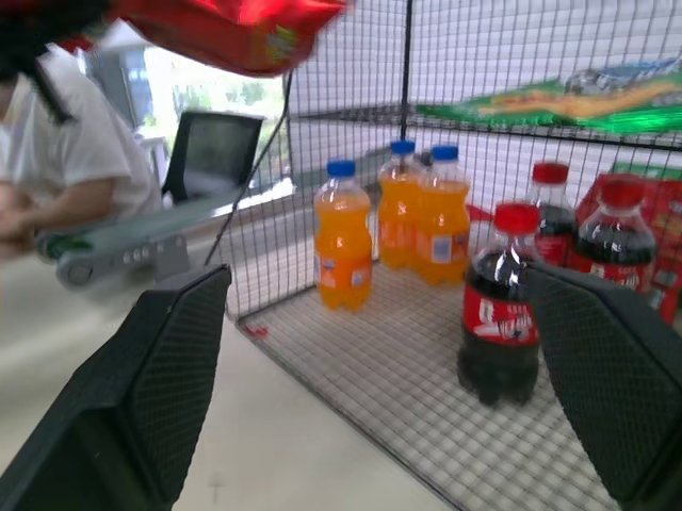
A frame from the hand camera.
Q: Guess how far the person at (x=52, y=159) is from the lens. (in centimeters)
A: 87.9
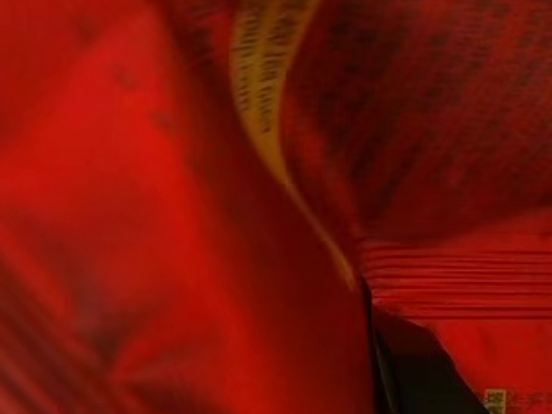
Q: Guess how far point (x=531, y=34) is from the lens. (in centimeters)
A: 8.7
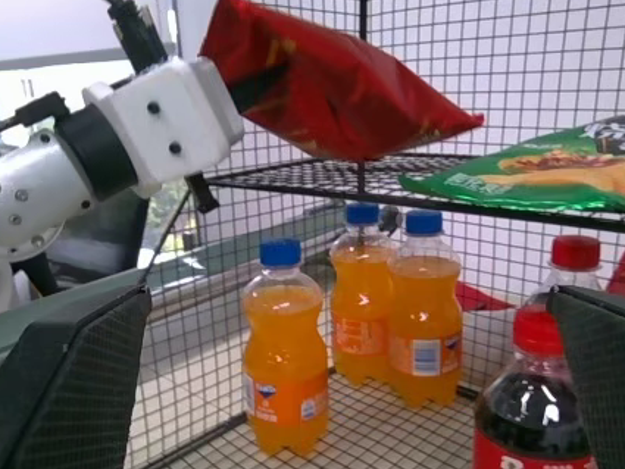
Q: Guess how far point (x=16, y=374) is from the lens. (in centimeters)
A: 6.6
